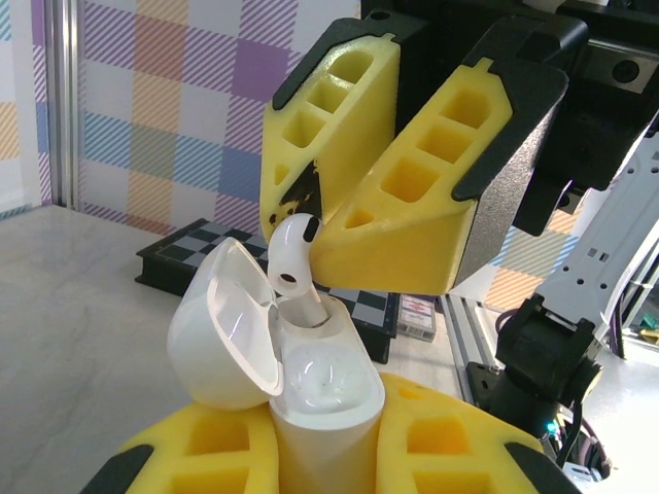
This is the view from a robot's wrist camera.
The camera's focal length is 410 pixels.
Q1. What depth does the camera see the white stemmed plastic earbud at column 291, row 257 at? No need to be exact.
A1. 93 mm

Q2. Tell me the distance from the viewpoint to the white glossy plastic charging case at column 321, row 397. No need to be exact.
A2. 70 mm

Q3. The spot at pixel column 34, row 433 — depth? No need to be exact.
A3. 318 mm

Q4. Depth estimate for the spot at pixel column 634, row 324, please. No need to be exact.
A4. 753 mm

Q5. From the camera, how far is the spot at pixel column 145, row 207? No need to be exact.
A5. 776 mm

